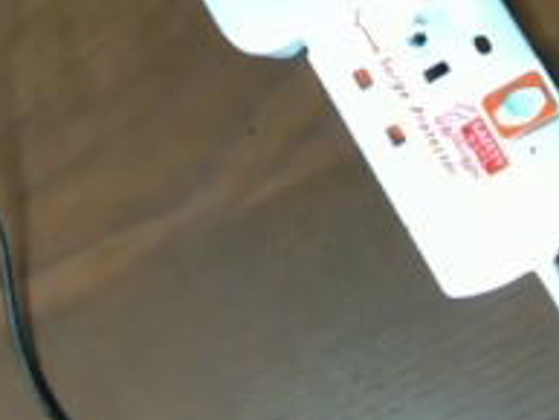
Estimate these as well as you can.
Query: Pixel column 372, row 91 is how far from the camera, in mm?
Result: about 320 millimetres
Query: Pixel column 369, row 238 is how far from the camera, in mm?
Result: about 349 millimetres
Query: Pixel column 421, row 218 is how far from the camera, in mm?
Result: about 318 millimetres
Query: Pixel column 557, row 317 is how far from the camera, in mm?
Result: about 333 millimetres
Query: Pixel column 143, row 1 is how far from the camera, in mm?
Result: about 366 millimetres
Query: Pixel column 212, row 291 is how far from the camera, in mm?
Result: about 367 millimetres
